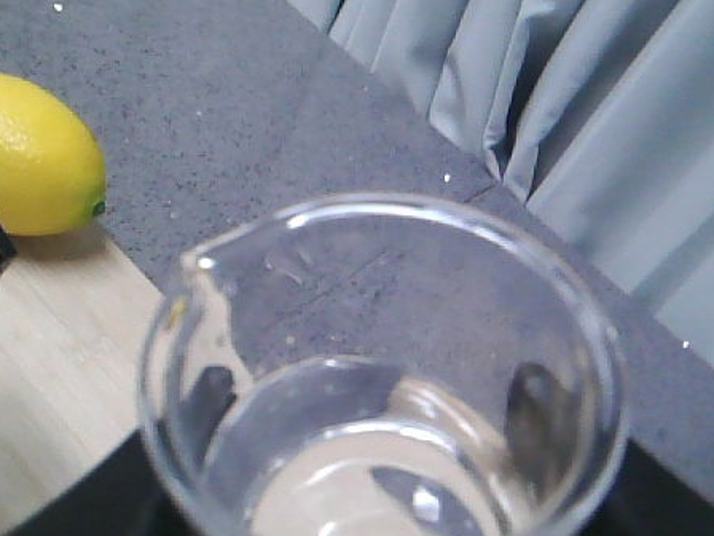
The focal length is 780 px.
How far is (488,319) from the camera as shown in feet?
0.359

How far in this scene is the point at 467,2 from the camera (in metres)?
0.599

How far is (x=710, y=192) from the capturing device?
554 mm

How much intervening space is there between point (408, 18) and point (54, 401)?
1.366 feet

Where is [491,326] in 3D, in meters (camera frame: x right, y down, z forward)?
(0.019, 0.008, 0.110)

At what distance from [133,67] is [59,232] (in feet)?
0.676

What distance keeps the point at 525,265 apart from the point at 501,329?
0.013 m

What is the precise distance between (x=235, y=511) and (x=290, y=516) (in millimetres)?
11

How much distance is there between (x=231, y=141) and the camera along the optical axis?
510mm

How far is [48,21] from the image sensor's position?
1.686ft

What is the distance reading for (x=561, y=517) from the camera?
7.7 centimetres

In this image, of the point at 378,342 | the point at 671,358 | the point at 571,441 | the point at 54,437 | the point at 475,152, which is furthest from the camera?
the point at 475,152

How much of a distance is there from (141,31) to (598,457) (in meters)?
0.535

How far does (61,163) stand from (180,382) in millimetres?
259

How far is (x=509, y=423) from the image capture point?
0.116 meters

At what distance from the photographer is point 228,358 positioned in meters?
0.108

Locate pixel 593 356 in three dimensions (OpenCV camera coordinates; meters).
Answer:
(0.028, 0.011, 0.094)

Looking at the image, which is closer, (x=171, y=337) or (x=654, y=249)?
(x=171, y=337)

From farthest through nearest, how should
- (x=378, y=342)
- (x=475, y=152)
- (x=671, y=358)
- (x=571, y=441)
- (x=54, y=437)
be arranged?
1. (x=475, y=152)
2. (x=671, y=358)
3. (x=54, y=437)
4. (x=378, y=342)
5. (x=571, y=441)

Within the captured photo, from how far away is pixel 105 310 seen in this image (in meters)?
0.355

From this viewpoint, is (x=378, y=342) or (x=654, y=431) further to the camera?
(x=654, y=431)

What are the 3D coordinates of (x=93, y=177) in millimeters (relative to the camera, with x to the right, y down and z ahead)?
(-113, -39, 339)

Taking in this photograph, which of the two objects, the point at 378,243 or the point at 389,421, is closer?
the point at 378,243
